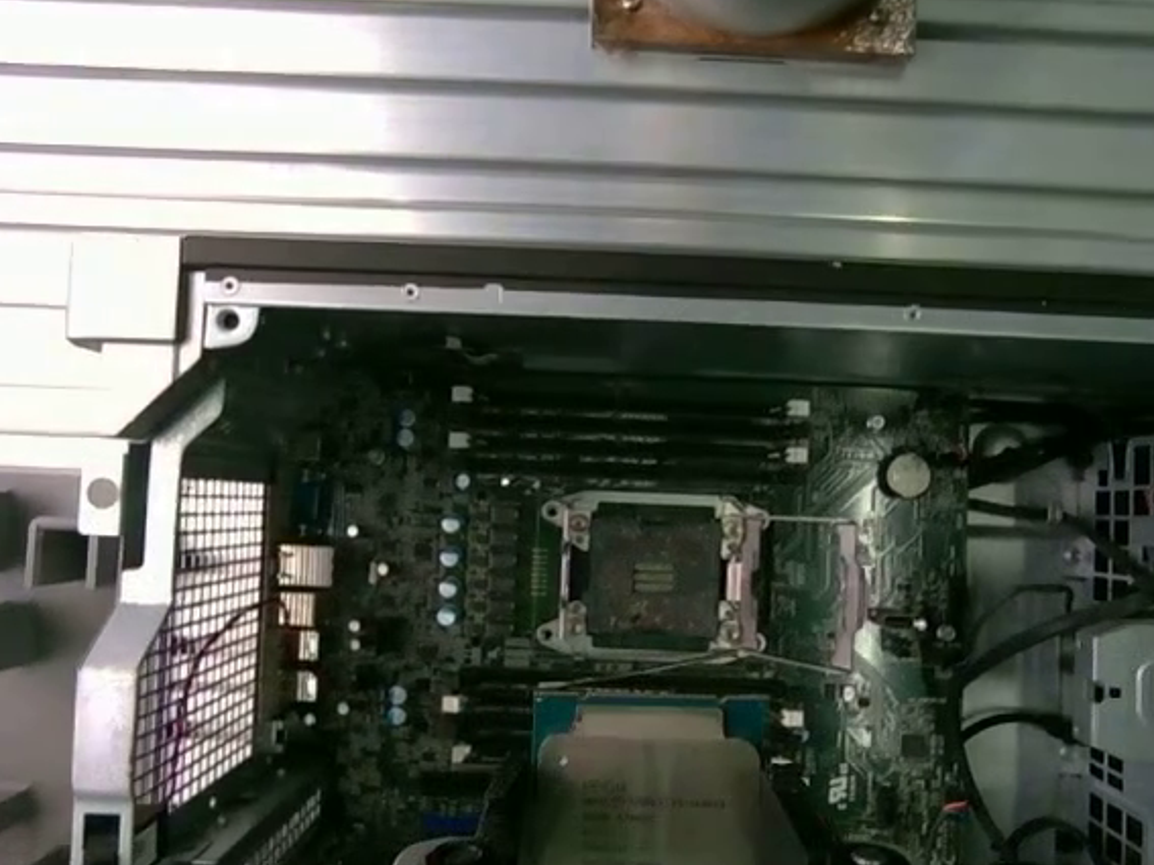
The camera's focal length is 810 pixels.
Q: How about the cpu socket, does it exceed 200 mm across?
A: No
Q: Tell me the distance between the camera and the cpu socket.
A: ~366 mm
